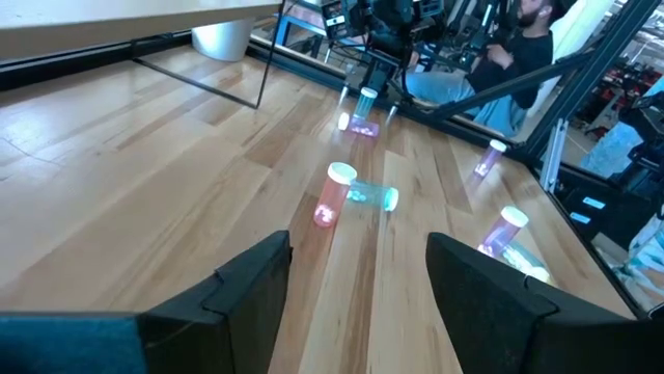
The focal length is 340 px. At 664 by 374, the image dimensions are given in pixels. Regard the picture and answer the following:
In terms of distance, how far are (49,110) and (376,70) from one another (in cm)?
53.5

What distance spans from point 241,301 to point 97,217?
25.0cm

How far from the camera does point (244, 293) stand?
0.07 m

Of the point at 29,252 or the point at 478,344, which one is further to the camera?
the point at 29,252

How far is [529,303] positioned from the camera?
0.206 feet

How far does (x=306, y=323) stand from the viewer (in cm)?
24.0

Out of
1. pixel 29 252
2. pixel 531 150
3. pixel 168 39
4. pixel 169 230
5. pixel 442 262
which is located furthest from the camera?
pixel 531 150

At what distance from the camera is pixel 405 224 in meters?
0.38

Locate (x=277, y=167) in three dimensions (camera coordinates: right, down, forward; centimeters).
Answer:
(-6.6, -2.6, 39.1)

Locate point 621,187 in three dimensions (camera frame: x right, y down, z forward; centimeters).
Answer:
(63.7, -0.5, 73.6)

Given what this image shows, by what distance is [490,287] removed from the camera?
7.2 centimetres

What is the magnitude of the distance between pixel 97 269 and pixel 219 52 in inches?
19.88

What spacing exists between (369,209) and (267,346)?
30.7cm

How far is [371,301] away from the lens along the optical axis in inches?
10.84

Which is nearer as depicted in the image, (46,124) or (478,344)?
(478,344)

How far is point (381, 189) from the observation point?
1.300ft

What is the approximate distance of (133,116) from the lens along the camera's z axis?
0.38 meters

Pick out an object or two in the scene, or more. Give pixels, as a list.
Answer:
- person (518, 43)
